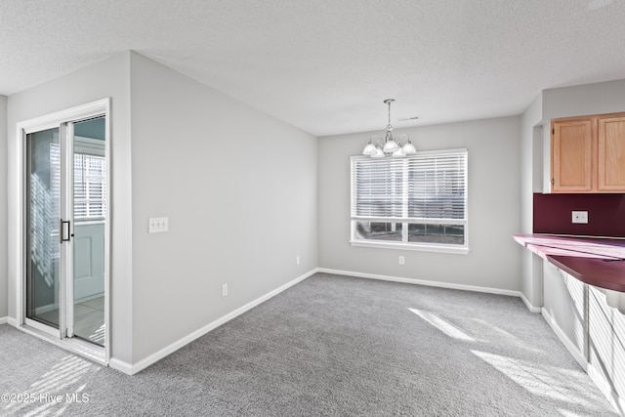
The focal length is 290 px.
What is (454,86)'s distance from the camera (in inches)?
119

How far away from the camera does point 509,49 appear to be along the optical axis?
228 cm

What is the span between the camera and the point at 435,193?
460cm

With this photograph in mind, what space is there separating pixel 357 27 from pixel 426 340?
2.81 metres

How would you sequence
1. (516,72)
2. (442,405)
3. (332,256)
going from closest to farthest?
(442,405)
(516,72)
(332,256)

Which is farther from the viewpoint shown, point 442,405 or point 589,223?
point 589,223

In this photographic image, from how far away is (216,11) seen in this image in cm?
179

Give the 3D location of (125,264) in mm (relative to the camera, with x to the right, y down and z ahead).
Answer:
(-1494, 445, 2303)

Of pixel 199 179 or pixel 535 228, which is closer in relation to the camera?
pixel 199 179

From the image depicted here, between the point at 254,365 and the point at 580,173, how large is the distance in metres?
3.74

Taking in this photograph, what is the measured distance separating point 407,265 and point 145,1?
454cm

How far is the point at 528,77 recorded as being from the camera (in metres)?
2.79

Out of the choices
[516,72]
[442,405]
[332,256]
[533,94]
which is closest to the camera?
[442,405]

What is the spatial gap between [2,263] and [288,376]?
11.5ft

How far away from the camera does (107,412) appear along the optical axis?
6.19ft

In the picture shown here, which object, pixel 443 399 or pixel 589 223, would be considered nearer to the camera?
pixel 443 399

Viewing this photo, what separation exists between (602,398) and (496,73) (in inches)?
106

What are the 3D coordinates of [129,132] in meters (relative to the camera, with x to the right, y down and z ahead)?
(-1.44, -0.60, 2.26)

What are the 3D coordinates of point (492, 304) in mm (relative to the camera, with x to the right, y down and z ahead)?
(2376, 1262, 3801)

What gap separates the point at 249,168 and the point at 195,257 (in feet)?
4.27

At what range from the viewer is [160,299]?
2.53 meters

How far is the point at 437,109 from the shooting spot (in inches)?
150

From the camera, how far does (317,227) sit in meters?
5.46
